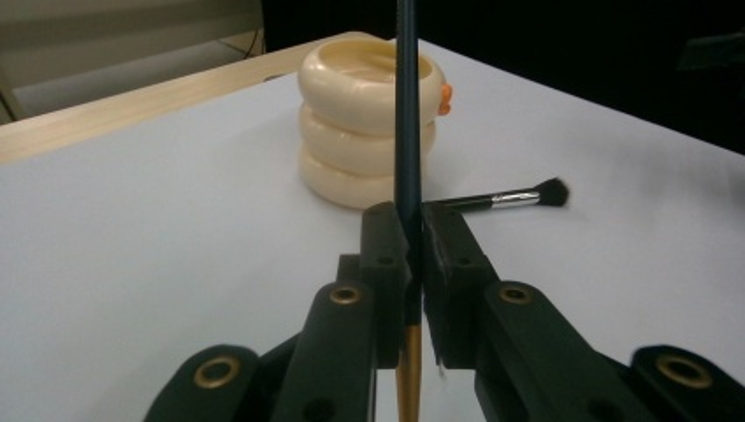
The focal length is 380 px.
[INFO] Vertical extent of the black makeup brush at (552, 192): 0.016 meters
